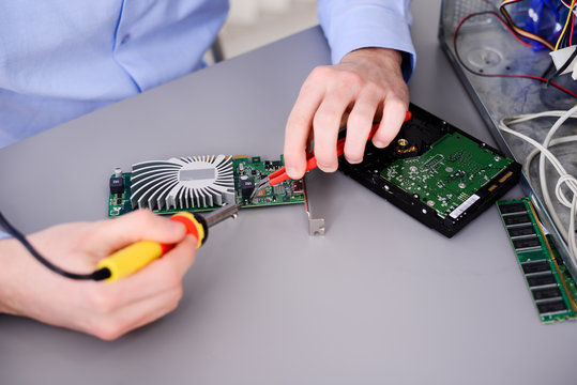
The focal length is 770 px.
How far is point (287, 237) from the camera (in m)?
0.637
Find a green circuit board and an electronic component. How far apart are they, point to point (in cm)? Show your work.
Green circuit board: pixel (241, 174), depth: about 67.1 cm
Electronic component: pixel (200, 185), depth: about 64.9 cm
Gap in the image plane: about 3.4 cm
Depth gap = 67.1 - 64.9 = 2.2 cm
Distance = sqrt(gap in the image plane^2 + depth gap^2) = sqrt(3.4^2 + 2.2^2) = 4.0 cm
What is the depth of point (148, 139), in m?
0.717
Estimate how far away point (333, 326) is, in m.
0.583
